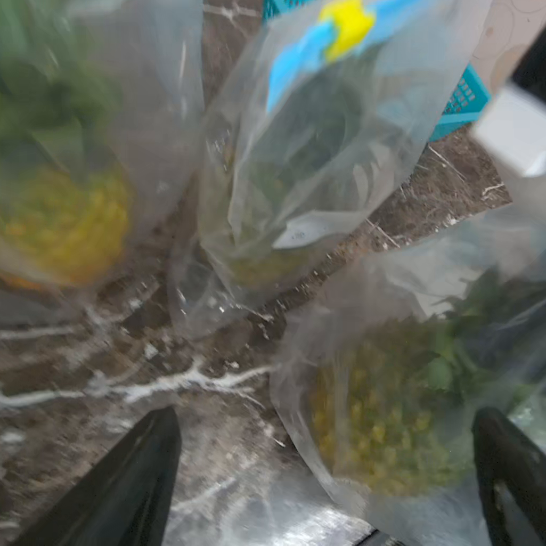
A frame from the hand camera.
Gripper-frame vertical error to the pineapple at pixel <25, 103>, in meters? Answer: 0.06 meters up
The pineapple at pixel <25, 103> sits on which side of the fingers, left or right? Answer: left
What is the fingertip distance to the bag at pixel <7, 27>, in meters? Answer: 0.18 meters
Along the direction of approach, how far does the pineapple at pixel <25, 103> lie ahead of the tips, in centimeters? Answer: 10 centimeters
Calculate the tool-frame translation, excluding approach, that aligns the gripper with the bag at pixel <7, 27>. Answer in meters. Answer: 0.12 meters left and 0.09 meters up
